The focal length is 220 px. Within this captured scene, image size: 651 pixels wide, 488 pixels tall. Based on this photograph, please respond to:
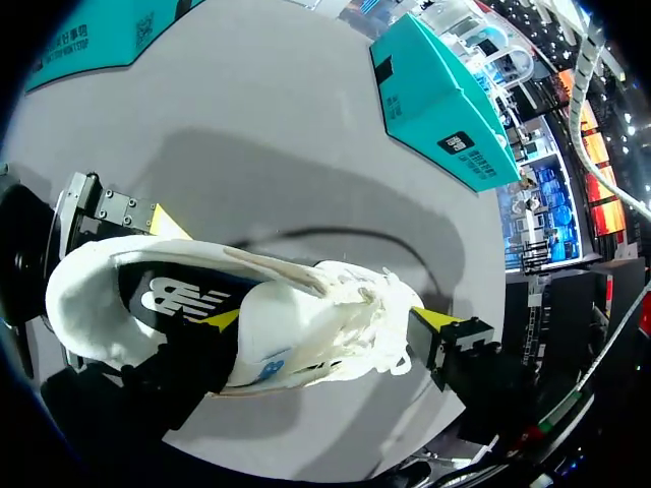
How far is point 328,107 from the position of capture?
255 mm

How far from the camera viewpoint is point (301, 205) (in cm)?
21.3

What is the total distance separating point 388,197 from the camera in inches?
10.96

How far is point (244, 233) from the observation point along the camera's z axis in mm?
180

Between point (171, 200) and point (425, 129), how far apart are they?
0.339m

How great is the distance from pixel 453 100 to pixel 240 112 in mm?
262

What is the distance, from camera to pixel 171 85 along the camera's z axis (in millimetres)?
150

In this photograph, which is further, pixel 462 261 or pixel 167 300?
pixel 462 261

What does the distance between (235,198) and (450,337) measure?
187mm

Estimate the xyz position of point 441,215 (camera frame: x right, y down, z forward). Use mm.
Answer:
(205, -36, 349)

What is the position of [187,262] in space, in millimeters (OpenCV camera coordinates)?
(-69, 14, 90)

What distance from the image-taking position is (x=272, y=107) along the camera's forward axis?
212 millimetres

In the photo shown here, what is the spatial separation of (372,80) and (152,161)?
1.248 ft

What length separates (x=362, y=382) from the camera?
213mm

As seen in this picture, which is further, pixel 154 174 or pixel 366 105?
pixel 366 105

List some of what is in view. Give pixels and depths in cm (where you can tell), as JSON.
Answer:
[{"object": "shoe", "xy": [154, 295], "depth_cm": 9.9}, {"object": "white tongue", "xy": [336, 306]}]

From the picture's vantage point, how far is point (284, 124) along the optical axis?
217mm

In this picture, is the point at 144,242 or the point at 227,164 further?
the point at 227,164
